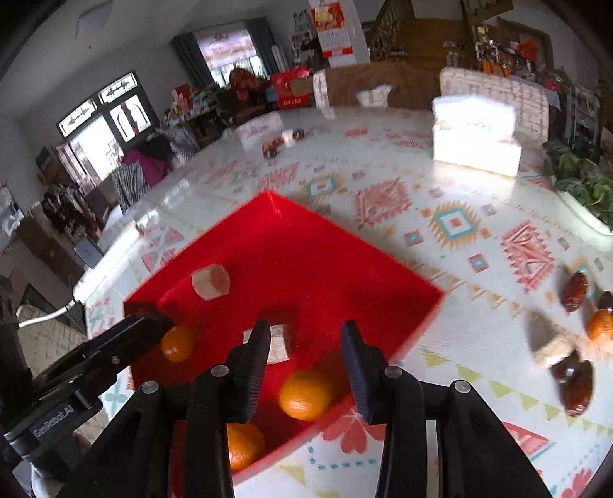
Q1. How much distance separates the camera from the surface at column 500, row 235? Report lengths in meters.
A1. The camera is 0.189 meters from the surface at column 500, row 235.

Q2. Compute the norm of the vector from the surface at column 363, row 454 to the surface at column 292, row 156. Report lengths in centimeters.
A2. Just about 45.3 centimeters.

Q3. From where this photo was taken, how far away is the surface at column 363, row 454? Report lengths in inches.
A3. Maybe 4.2 inches.

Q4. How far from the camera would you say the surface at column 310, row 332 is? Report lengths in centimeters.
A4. 17.8 centimeters or so.

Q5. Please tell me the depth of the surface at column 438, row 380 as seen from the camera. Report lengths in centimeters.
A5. Somewhere near 12.6 centimeters.

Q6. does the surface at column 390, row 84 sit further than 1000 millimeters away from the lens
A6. no

